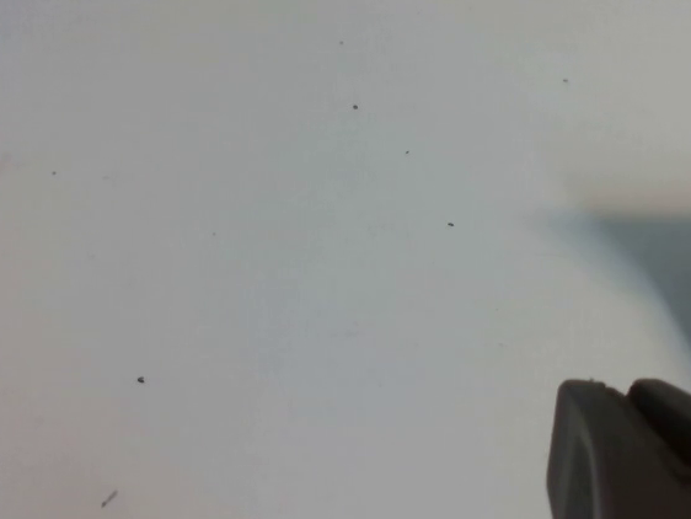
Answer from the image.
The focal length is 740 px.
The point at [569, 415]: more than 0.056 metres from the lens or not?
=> Yes
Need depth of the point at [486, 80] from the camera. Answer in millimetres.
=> 475 millimetres
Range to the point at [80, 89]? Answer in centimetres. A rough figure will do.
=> 42 centimetres
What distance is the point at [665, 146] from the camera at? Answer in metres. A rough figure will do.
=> 0.43 metres
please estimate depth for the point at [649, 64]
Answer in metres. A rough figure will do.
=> 0.51 metres
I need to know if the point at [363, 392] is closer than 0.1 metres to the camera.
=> No
